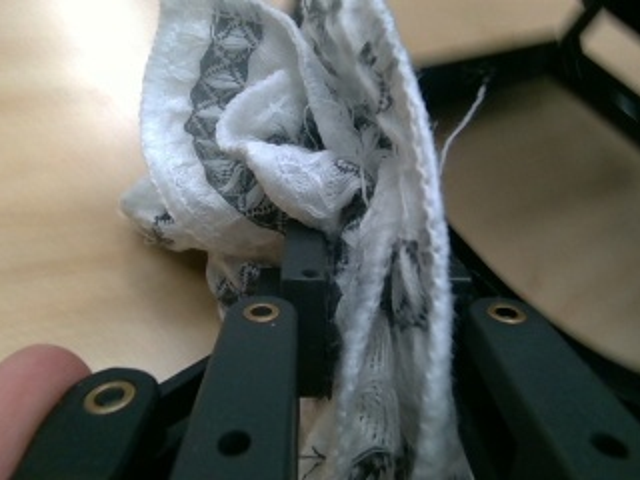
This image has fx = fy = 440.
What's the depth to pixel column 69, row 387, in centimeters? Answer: 6.0cm.
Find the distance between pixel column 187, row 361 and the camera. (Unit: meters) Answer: 0.118m.
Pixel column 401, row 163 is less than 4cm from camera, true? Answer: No.
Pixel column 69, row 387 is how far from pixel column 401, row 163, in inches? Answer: 2.6in.
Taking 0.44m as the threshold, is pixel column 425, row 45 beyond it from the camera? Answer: No.
